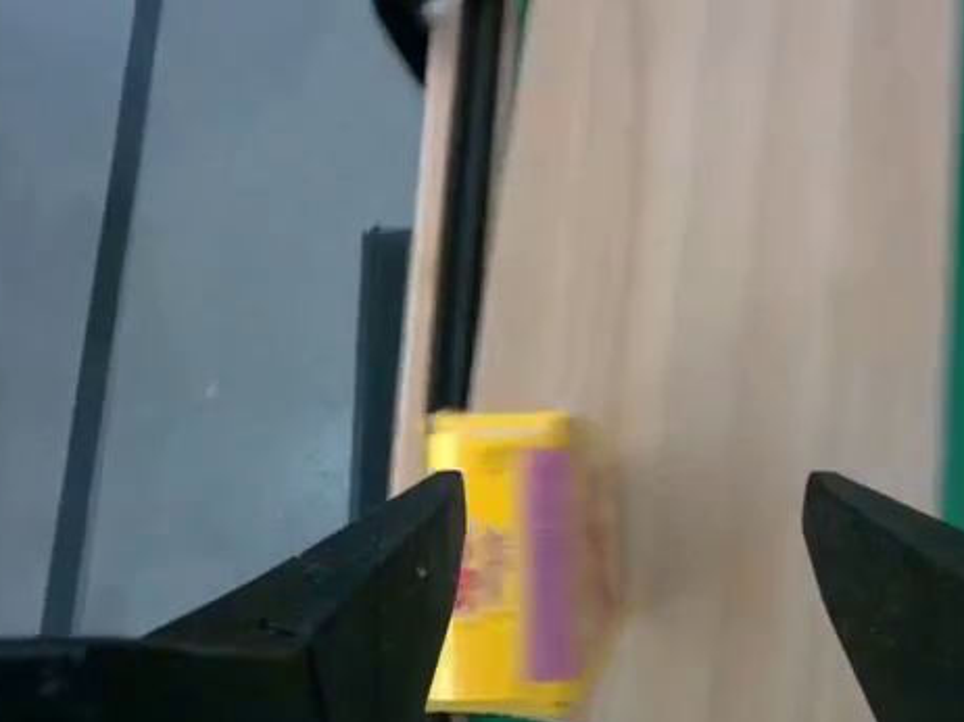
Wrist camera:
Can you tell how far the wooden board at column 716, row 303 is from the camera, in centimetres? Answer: About 29.1 centimeters.
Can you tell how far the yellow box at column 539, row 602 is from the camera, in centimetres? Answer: About 15.6 centimeters.
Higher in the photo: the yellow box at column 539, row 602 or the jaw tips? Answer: In the photo, the jaw tips appear higher than the yellow box at column 539, row 602.
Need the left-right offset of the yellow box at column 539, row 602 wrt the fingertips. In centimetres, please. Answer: Around 1.9 centimeters to the left.
